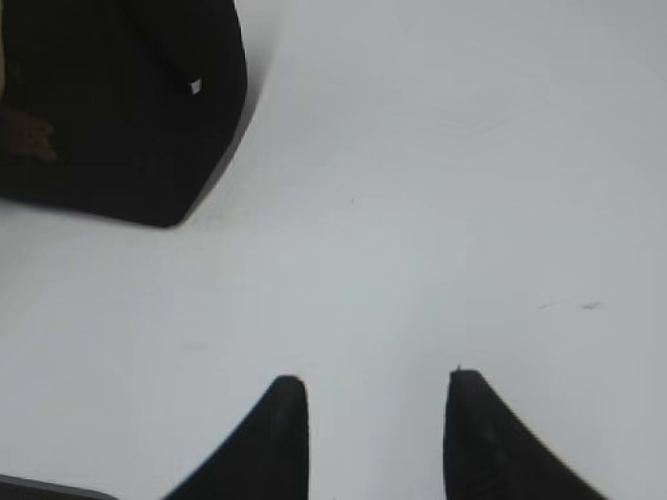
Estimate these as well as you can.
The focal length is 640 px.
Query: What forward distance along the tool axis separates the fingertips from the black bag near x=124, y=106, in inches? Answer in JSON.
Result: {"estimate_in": 12}
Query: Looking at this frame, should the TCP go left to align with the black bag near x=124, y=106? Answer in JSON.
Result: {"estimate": true}
